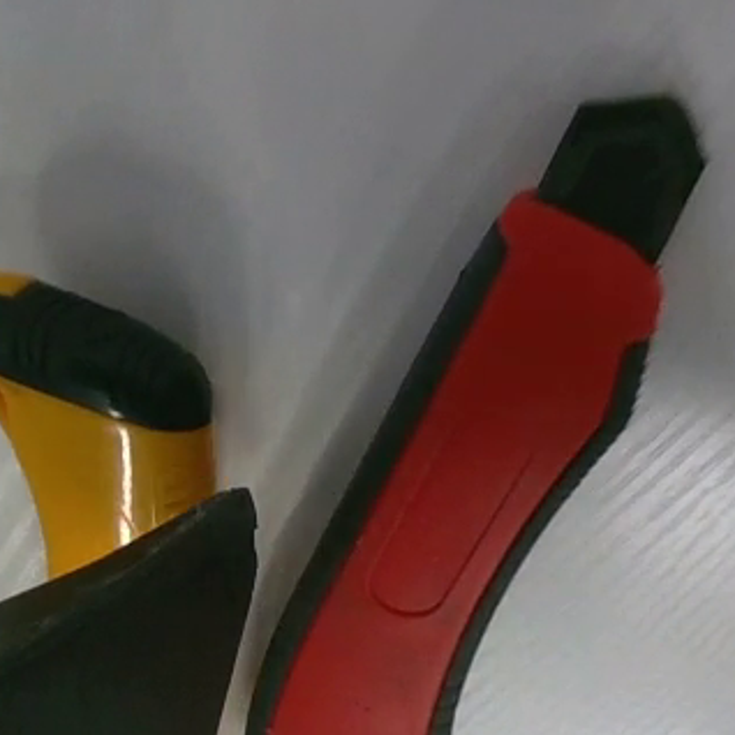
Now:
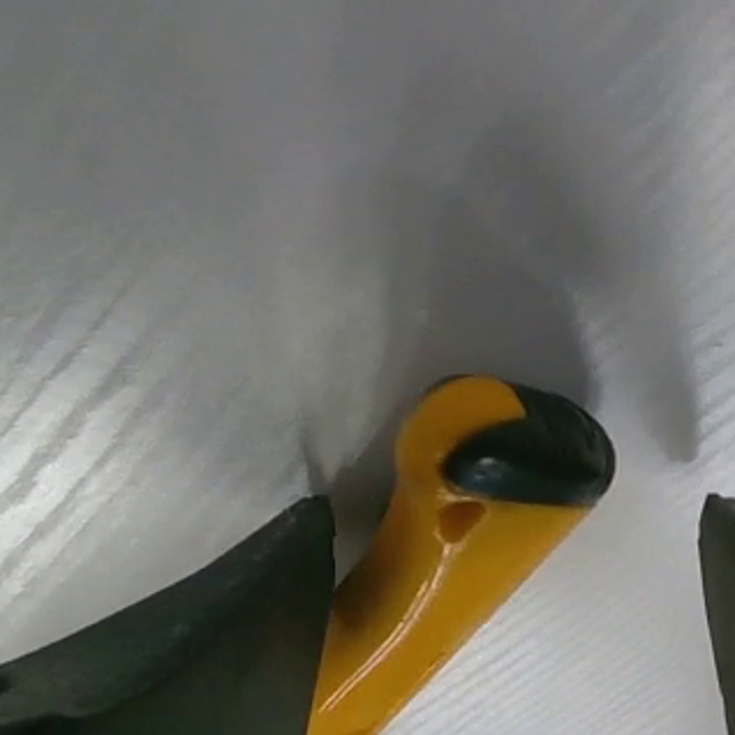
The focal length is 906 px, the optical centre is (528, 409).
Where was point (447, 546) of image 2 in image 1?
moved
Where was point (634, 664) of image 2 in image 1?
[599, 711]
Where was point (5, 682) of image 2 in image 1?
on the gripper
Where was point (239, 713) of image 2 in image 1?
on the gripper
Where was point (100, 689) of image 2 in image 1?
on the gripper
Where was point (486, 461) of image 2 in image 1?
moved
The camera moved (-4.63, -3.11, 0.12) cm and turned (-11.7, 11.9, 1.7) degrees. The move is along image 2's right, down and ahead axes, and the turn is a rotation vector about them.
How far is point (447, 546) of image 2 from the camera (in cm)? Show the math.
Same point in image 1: it moved, so can't triangulate
Depth by eye ≈ 12.8 cm
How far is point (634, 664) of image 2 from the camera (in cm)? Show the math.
Same point in image 1: (599, 711)
Lens distortion: small
With the camera's turn undone = (599, 711) rotated by (11.7, -11.9, -1.7) degrees = (416, 517)
Disparity in x = 416 − 634 = -218 px
Pixels from centre = 416 − 528 = -112 px
Depth = (focal length × move right − pixels from centre × move ahead) / disparity = (906 × (-4.63) − (-112) × 0.12) / (-218) = (-4194.78 − (-13.44)) / (-218) = -4181.34 / (-218) = 19.2 cm
